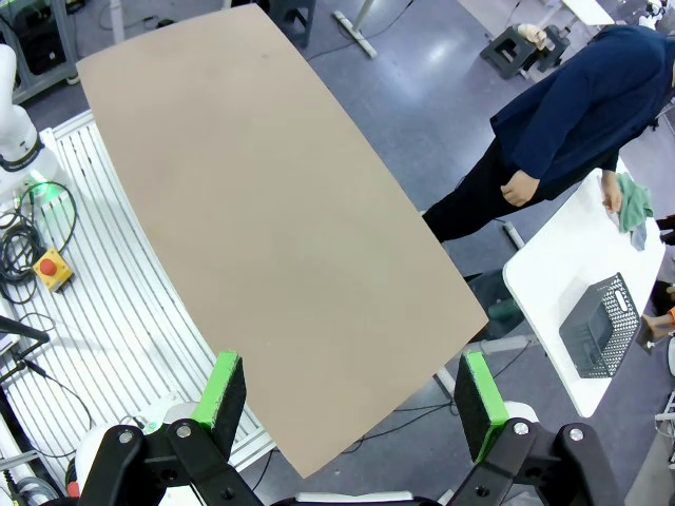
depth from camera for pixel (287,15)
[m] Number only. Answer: 2.12
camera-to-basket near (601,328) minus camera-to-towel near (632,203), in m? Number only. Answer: -0.24
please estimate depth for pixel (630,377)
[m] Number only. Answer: 2.31
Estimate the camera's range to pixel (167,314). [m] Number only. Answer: 0.83
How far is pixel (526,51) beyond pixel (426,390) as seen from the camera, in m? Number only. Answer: 0.75
